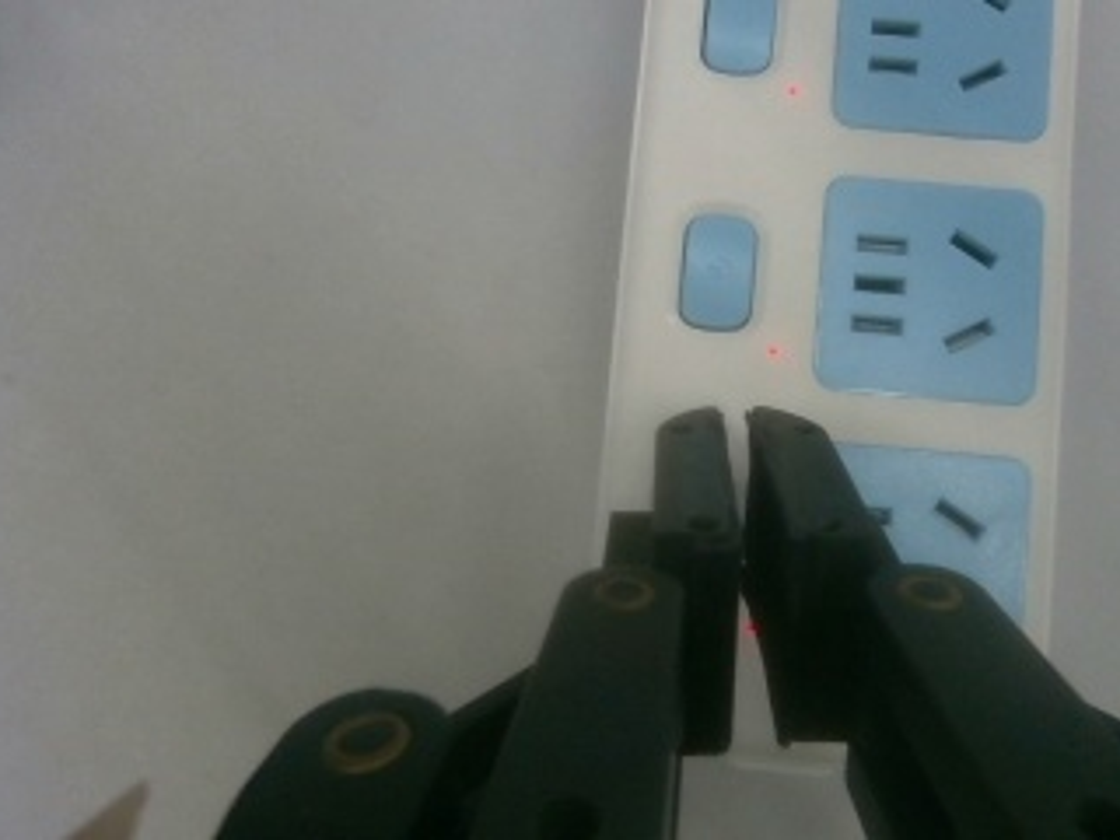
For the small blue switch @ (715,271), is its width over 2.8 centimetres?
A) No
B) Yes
A
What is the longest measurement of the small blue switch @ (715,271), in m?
0.019 metres
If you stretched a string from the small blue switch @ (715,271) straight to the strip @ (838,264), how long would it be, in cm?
1.9 centimetres
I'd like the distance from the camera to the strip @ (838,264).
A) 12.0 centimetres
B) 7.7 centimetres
A
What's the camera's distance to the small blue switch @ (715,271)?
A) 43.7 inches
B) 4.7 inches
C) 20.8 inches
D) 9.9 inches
B
